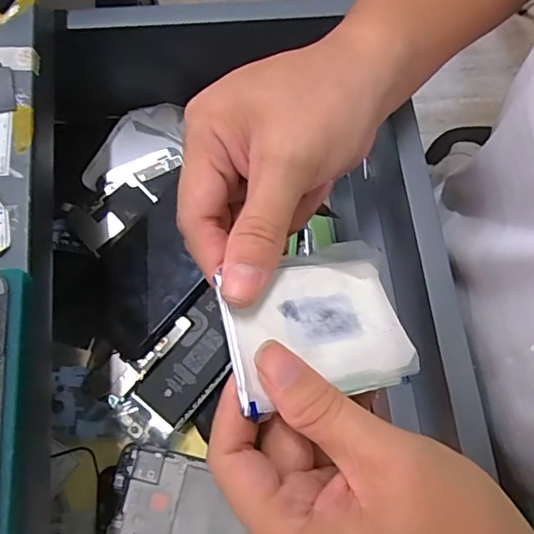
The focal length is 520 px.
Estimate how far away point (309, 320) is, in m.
0.23
